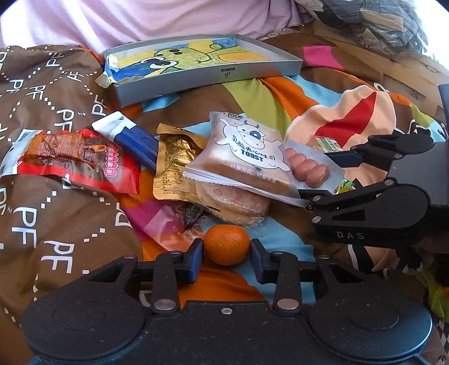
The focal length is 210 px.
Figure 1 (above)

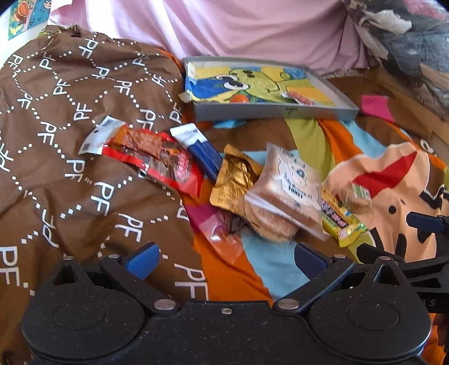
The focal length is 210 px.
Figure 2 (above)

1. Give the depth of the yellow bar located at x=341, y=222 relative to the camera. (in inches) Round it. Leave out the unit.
10
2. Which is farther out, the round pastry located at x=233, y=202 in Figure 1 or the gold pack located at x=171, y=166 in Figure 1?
gold pack
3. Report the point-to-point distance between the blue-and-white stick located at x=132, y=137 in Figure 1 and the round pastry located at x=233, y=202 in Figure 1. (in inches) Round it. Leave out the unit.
5
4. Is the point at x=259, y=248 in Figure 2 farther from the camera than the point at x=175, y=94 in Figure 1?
no
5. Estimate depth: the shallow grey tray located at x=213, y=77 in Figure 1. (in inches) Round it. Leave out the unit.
11
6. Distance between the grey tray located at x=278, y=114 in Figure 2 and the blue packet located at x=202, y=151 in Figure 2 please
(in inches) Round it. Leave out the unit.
6
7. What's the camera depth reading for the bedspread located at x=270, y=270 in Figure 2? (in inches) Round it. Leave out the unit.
8
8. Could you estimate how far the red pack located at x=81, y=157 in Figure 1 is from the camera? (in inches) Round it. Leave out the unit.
7
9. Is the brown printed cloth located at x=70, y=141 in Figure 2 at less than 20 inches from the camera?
yes
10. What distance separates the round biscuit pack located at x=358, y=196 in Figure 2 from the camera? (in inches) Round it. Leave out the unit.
10
